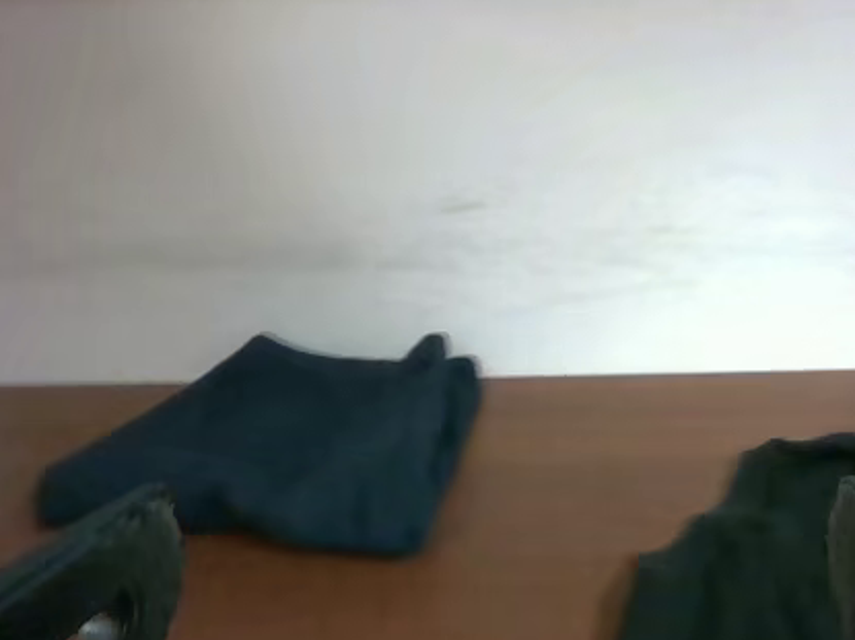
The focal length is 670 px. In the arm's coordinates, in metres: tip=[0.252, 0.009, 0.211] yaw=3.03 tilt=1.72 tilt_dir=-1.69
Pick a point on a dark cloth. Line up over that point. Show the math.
Dark cloth: at (303, 447)
Spot straight below the gripper: below the picture
Gap right in the picture ≈ -0.151 m
Gap up in the picture ≈ 0.347 m
Picture right, in the arm's axes = (cos(yaw), sin(yaw)) = (cos(3.03), sin(3.03)) = (-0.994, 0.111)
Picture up, in the arm's axes = (-sin(yaw), cos(yaw)) = (-0.111, -0.994)
Move = gap right × picture right + gap up × picture up = -0.151 × (-0.994, 0.111) + 0.347 × (-0.111, -0.994) = (0.112, -0.362) m
Goal = tip + move = (0.252, 0.009) + (0.112, -0.362) = (0.364, -0.353) m
Distance to move = √(0.112² + (-0.362)²) = 0.379 m
Lined up before the move (within 0.02 m)? 0.379 ≥ 0.02, so no
